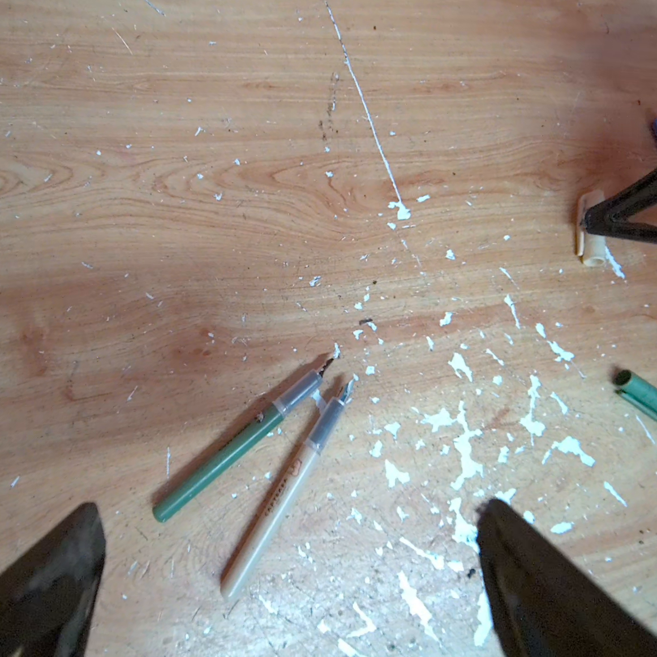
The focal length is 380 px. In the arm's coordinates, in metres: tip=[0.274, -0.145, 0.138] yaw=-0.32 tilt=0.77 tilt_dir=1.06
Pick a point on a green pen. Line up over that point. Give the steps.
Green pen: pixel (239, 445)
Going straight down, the gripper lands at: (242, 468)
Error right in the picture ~ -0.003 m
Error up in the picture ~ 0.012 m
Picture right, in the arm's axes = (cos(yaw), sin(yaw)) = (cos(-0.32), sin(-0.32)) = (0.949, -0.315)
Picture up, in the arm's axes = (-sin(yaw), cos(yaw)) = (0.315, 0.949)
Move = error right * picture right + error up * picture up = -0.003 * (0.949, -0.315) + 0.012 * (0.315, 0.949) = (0.001, 0.012) m
New position = tip + move = (0.274, -0.145) + (0.001, 0.012) = (0.275, -0.133) m
Distance to move = sqrt(0.001**2 + 0.012**2) = 0.012 m
Lined up before moving (within 0.02 m)? 0.012 < 0.02, so yes
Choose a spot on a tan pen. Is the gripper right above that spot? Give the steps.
Tan pen: pixel (286, 489)
Going straight down, the gripper lands at: (242, 468)
Error right in the picture ~ 0.023 m
Error up in the picture ~ -0.009 m
Picture right, in the arm's axes = (cos(yaw), sin(yaw)) = (cos(-0.32), sin(-0.32)) = (0.949, -0.315)
Picture up, in the arm's axes = (-sin(yaw), cos(yaw)) = (0.315, 0.949)
Move = error right * picture right + error up * picture up = 0.023 * (0.949, -0.315) + (-0.009) * (0.315, 0.949) = (0.019, -0.016) m
New position = tip + move = (0.274, -0.145) + (0.019, -0.016) = (0.293, -0.161) m
Distance to move = sqrt(0.019**2 + (-0.016)**2) = 0.025 m
Lined up (within 0.02 m)? 0.025 >= 0.02, so no
